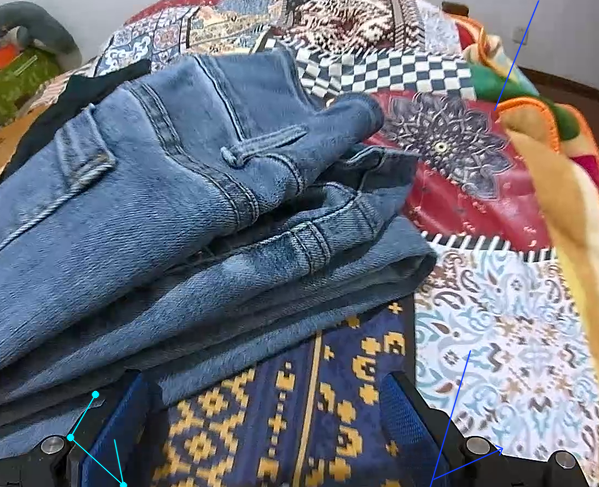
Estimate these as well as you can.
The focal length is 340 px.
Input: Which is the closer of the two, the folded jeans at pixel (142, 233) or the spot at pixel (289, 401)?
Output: That's the folded jeans at pixel (142, 233).
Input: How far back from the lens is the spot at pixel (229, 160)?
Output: About 11.4 cm.
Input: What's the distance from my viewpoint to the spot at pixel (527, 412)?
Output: Estimated at 12.8 cm.
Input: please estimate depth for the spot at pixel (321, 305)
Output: Roughly 14.3 cm from the viewpoint.
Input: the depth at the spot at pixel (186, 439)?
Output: 9.9 cm from the camera.
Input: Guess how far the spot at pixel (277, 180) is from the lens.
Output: Around 11.1 cm.
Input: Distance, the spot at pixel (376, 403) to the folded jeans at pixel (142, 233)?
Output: Looks like 11.3 cm.
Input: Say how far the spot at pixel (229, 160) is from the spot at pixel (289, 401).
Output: ~9.2 cm
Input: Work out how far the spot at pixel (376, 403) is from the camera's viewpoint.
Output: Its depth is about 13.0 cm.
